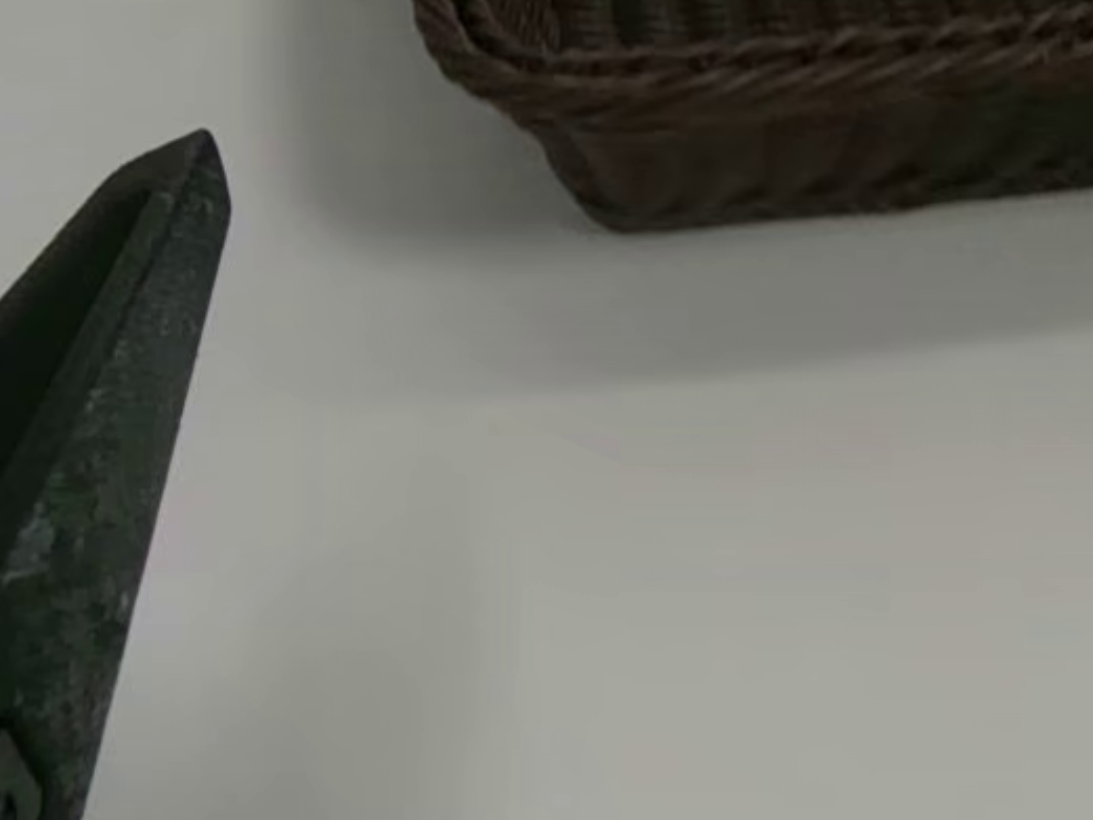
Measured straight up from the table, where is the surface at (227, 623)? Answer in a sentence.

The surface at (227, 623) is 0.000 m above the table.

